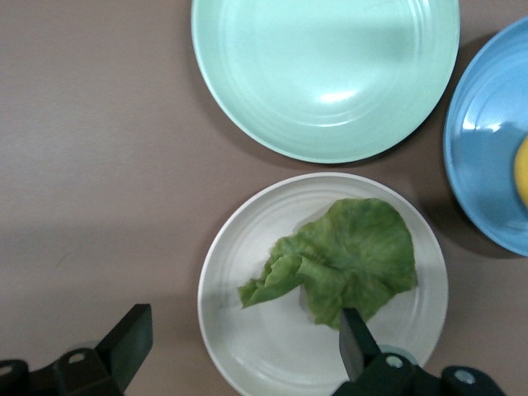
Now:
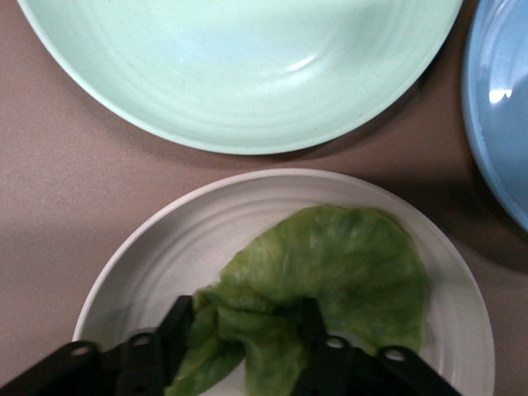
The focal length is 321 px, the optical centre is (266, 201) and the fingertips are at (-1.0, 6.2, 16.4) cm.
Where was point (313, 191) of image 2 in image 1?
[349, 188]
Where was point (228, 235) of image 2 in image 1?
[293, 210]
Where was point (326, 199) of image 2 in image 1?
[355, 193]
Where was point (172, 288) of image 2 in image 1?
[256, 239]
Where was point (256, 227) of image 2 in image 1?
[311, 206]
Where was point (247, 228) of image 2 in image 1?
[305, 207]
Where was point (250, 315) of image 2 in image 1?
[311, 261]
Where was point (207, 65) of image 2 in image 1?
[291, 105]
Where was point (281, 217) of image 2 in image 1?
[327, 202]
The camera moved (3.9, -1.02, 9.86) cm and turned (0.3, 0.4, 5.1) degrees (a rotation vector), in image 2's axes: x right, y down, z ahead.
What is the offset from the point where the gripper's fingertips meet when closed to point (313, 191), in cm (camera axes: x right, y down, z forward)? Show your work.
Same point in image 1: (349, 188)
Lens distortion: small
Without the rotation = (349, 188) rotated by (-0.3, -0.4, -5.1) degrees = (345, 182)
Shift in x = 345 - 313 = 32 px
Pixels from centre = 345 - 266 = 79 px
Depth = (focal length * move right - pixels from centre * move ahead) / shift = (321 * 3.9 - 79 * 9.86) / 32 = (1251.9 - 778.94) / 32 = 472.96 / 32 = 14.8 cm
Right of the camera = (x - centre x) * depth / focal length = (313 - 266) * 14.8 / 321 = 2.2 cm
Down from the camera = (y - centre y) * depth / focal length = (191 - 201) * 14.8 / 321 = -0.5 cm
From the fingertips = (right, down, depth) - fingertips = (2.2, -0.5, 14.8) - (-1.0, 6.2, 16.4) = (3.2, -6.7, -1.6) cm
If I closed now, would that point be between the fingertips? no
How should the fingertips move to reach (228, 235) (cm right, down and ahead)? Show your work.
Same point in image 1: (293, 210)
Lens distortion: small
Without the rotation = (293, 210) rotated by (-0.3, -0.4, -5.1) degrees = (292, 209)
Shift in x = 292 - 228 = 64 px
Pixels from centre = 292 - 266 = 26 px
Depth = (focal length * move right - pixels from centre * move ahead) / shift = (321 * 3.9 - 26 * 9.86) / 64 = (1251.9 - 256.36) / 64 = 995.54 / 64 = 15.6 cm
Right of the camera = (x - centre x) * depth / focal length = (228 - 266) * 15.6 / 321 = -1.8 cm
Down from the camera = (y - centre y) * depth / focal length = (235 - 201) * 15.6 / 321 = 1.7 cm
From the fingertips = (right, down, depth) - fingertips = (-1.8, 1.7, 15.6) - (-1.0, 6.2, 16.4) = (-0.8, -4.5, -0.8) cm
If I closed now, would that point be between the fingertips? no
